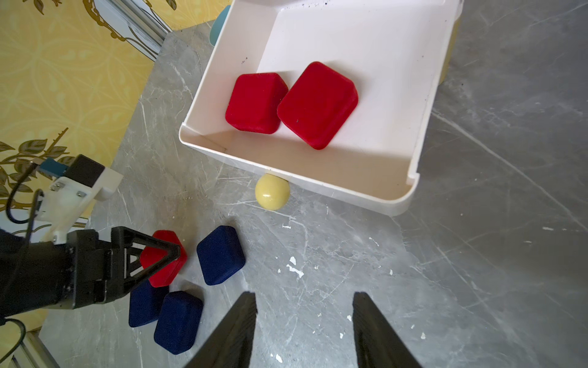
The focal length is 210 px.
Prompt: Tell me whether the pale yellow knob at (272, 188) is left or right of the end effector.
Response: left

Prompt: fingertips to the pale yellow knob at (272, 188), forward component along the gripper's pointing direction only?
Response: roughly 8.2 centimetres

